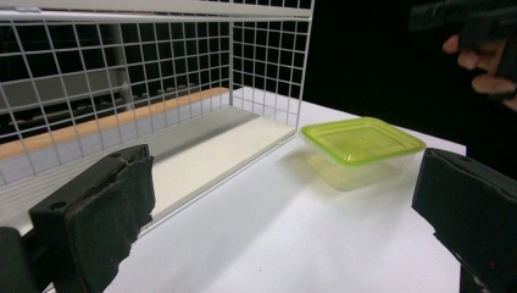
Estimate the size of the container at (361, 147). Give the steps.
Physical span: about 16.1 cm
Edge pixels: (307, 160), (425, 143)
Span in pixels = sqrt((425 - 307)^2 + (160 - 143)^2) = 119 px
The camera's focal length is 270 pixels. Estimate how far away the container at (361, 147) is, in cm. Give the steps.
Distance = focal length * physical span / span in pixels = 270 * 16.1 / 119 = 36.5 cm
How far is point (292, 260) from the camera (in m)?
0.243
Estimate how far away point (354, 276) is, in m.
0.232
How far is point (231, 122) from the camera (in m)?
0.465
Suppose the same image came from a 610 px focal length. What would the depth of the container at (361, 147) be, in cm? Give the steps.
Distance = focal length * physical span / span in pixels = 610 * 16.1 / 119 = 82.5 cm
